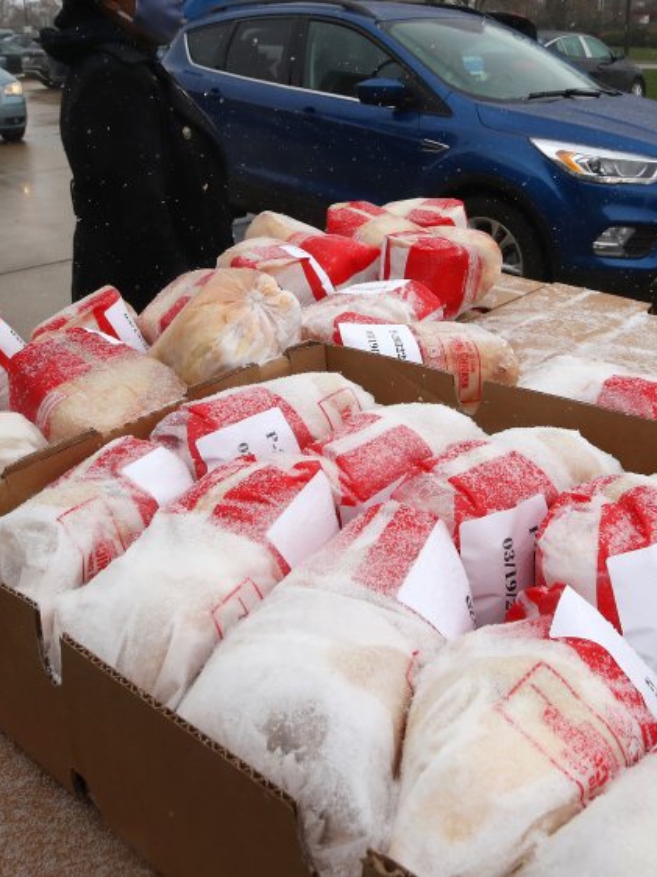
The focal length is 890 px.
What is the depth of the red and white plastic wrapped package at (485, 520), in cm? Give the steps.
Opposite edges: (415, 467), (509, 609)
Real size ≈ 26.1 cm
Apparent size = √((509 - 415)² + (609 - 467)²) = 170 px
Depth = focal length · real size / apparent size = 890 · 26.1 / 170 = 136.6 cm
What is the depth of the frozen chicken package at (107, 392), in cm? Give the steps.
Opposite edges: (8, 406), (171, 368)
Real size ≈ 35.4 cm
Apparent size = √((171 - 8)² + (406 - 368)²) = 167 px
Depth = focal length · real size / apparent size = 890 · 35.4 / 167 = 188.7 cm
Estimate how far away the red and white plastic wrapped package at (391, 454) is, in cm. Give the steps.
Opposite edges: (340, 515), (479, 428)
Real size ≈ 28.4 cm
Apparent size = √((479 - 340)² + (515 - 428)²) = 164 px
Depth = focal length · real size / apparent size = 890 · 28.4 / 164 = 154.1 cm
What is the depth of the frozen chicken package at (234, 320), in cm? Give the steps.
Opposite edges: (273, 277), (183, 383)
Real size ≈ 31.7 cm
Apparent size = √((273 - 183)² + (383 - 277)²) = 139 px
Depth = focal length · real size / apparent size = 890 · 31.7 / 139 = 203.0 cm
